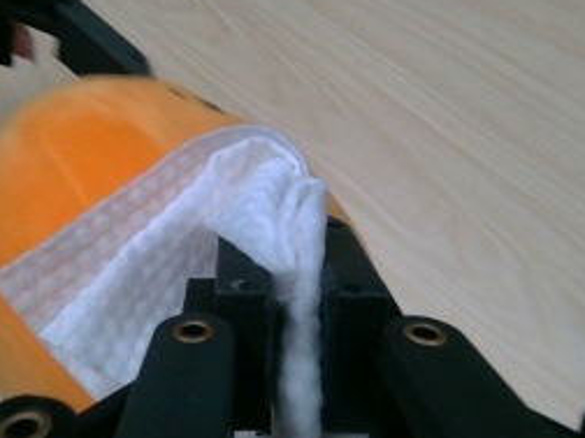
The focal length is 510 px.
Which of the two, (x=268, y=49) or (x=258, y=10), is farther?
(x=258, y=10)

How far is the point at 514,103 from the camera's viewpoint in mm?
295

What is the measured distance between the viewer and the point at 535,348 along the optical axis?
0.206 metres

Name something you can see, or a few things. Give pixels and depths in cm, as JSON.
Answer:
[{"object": "white wet wipe", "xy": [203, 249], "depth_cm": 10.0}]

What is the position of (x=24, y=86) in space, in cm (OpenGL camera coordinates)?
(-18.1, 9.0, -31.9)

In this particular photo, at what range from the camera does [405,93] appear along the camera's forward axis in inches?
11.90

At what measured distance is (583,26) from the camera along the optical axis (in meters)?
0.339

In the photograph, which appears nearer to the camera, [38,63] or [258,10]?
[38,63]

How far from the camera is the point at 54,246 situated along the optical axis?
9.2 centimetres

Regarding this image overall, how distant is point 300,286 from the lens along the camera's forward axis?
0.088 meters

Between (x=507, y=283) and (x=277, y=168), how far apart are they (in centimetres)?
14.6

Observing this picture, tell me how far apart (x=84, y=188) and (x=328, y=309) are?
0.054 meters

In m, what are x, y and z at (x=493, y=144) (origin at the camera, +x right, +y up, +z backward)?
(0.102, 0.039, -0.275)

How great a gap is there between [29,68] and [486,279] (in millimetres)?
315

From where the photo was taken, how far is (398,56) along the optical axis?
0.325m

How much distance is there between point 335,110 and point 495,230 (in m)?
0.110

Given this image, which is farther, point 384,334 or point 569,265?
point 569,265

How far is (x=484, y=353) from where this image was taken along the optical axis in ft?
0.671
